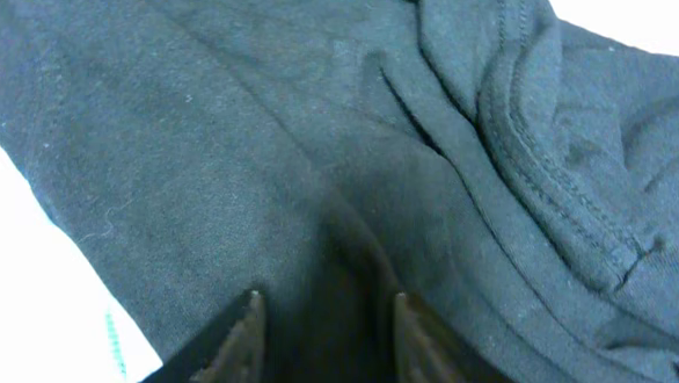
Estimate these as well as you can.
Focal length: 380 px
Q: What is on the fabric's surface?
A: small pale specks of lint
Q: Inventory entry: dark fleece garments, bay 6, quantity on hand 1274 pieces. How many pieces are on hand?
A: There are 1274 pieces on hand.
Q: what sideways move puts the gripper in line with the black fabric at <307, 116>? In inches, please.
A: 0.2 in to the left to line up with the black fabric at <307, 116>.
Q: The stitched hem at <550, 163> sideways from the fingers: how far? In inches, please.
A: About 2.4 in to the right.
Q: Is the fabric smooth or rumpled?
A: rumpled, with folds
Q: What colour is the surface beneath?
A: white
